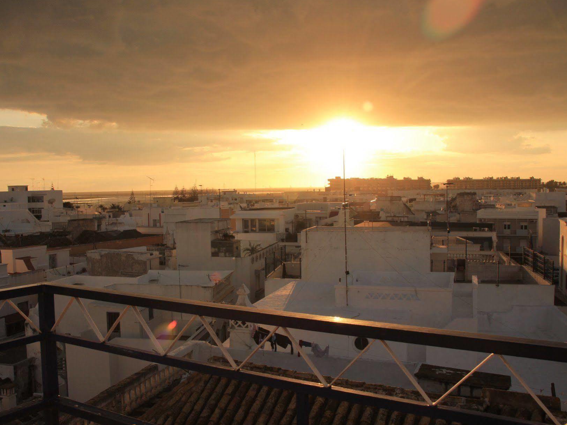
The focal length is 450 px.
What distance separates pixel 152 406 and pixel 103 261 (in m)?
14.5

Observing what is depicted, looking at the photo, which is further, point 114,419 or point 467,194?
point 467,194

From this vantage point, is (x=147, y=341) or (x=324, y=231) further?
(x=324, y=231)

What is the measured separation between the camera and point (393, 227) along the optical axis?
48.7 feet

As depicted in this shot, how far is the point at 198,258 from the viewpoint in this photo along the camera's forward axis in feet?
67.0

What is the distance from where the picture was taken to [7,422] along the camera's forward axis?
242 cm

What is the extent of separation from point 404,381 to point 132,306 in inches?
257

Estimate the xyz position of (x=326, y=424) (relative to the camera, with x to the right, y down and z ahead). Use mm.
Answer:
(444, 2232, 4737)

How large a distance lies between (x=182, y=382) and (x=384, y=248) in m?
8.92

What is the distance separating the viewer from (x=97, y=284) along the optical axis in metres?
14.7

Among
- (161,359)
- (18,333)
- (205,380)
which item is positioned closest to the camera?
(161,359)

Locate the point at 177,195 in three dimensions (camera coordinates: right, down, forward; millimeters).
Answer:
(-16954, -2609, 71404)

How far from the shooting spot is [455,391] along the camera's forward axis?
6.39m

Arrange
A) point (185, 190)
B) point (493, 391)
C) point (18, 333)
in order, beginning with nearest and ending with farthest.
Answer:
point (493, 391)
point (18, 333)
point (185, 190)

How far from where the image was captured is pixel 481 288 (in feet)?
38.3

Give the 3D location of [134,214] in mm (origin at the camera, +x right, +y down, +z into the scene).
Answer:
(-15189, 176, 45413)

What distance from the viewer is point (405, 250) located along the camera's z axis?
13971mm

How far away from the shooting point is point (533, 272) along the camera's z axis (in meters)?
14.5

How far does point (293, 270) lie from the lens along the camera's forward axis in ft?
60.9

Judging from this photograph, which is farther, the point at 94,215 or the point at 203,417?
the point at 94,215

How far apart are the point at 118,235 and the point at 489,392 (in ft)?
98.7

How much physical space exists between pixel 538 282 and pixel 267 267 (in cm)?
1278

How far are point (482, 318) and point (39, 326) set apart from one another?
10.8 metres
